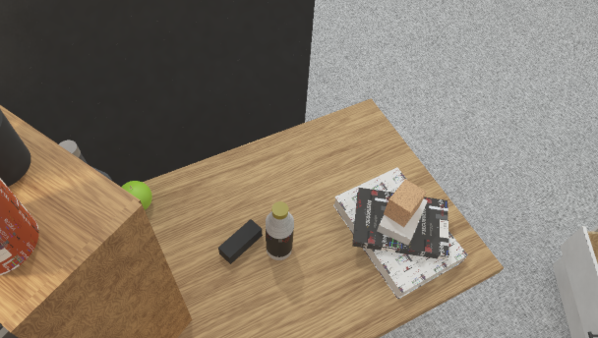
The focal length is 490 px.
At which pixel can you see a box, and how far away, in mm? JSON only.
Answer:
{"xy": [404, 202], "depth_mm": 911}

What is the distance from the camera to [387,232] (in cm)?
95.5

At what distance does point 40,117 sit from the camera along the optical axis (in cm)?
124.0

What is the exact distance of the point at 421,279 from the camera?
3.074ft

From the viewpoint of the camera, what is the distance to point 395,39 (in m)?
2.60

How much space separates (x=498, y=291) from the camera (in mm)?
1814

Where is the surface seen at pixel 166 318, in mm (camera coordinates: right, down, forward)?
(-216, 246, 801)

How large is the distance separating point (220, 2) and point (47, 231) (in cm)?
84.6

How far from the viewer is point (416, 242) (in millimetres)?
960

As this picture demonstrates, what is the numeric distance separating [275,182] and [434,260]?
0.38 m

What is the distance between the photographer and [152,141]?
1.50m

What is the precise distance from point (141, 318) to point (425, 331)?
4.134 feet

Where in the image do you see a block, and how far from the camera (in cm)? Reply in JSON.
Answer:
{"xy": [240, 241], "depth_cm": 97.3}

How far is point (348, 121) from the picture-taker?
1.21 metres

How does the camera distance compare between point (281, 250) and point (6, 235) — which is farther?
point (281, 250)

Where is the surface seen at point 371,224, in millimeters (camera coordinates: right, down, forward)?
(146, 112, 979)

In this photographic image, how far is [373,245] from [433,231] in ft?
0.42

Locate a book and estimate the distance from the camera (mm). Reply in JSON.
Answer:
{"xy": [423, 237], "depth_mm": 967}
